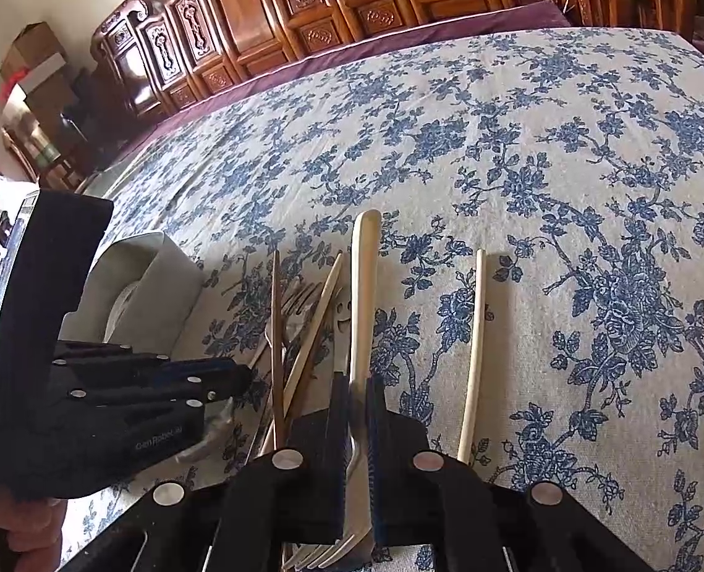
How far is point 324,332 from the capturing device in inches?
8.87

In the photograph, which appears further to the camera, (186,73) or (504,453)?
(186,73)

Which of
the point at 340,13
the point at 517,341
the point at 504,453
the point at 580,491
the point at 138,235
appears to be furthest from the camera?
the point at 340,13

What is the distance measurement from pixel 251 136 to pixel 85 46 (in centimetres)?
186.8

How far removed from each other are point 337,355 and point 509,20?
956mm

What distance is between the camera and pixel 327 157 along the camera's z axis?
0.355 meters

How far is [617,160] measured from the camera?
0.696 feet

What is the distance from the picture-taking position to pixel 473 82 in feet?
1.148

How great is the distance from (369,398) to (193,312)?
0.744 ft

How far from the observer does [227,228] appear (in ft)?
1.140

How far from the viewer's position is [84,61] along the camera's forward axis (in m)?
1.406

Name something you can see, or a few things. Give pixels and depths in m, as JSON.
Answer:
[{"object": "cream plastic fork", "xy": [363, 296], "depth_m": 0.131}, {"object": "purple underlay", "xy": [352, 48], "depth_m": 0.967}]

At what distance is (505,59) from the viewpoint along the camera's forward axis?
0.364 metres

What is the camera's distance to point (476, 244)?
220 mm

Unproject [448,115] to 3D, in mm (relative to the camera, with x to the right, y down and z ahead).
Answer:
(90, -160, 323)

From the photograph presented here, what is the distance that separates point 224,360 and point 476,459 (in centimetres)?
15.2

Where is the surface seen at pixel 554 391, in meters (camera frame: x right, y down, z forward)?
(0.091, 0.047, 0.151)

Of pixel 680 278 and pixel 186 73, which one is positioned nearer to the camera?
pixel 680 278
